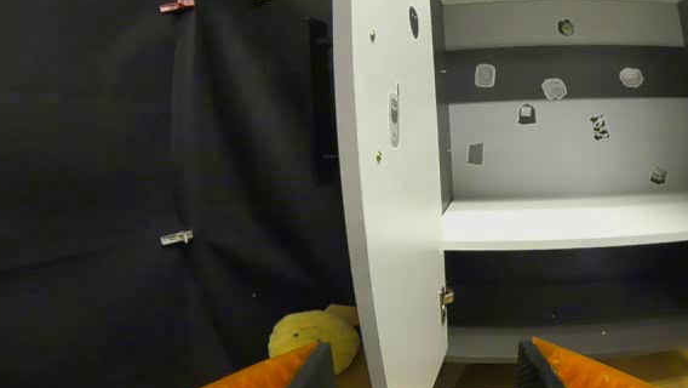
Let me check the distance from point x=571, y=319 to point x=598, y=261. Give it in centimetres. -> Approximately 18.6 centimetres.
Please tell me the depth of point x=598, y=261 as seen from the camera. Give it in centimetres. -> Approximately 62.4 centimetres.
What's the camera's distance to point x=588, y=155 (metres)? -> Approximately 0.620 metres.
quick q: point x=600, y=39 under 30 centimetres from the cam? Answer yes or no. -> No.
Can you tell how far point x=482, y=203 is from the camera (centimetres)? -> Approximately 67.6 centimetres.
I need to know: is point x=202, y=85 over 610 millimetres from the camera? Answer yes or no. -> Yes.
